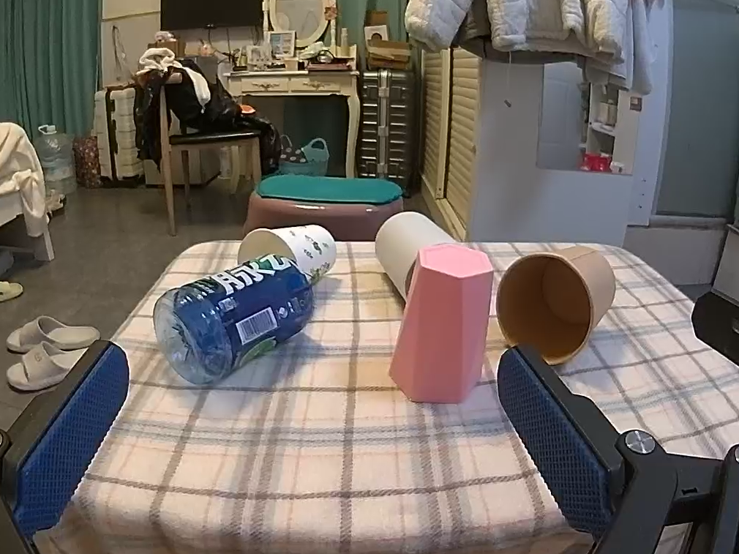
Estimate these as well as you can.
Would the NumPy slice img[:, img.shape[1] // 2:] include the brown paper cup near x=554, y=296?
yes
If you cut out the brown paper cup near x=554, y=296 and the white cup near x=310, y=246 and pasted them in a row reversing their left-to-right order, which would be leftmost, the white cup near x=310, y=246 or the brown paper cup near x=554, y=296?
the brown paper cup
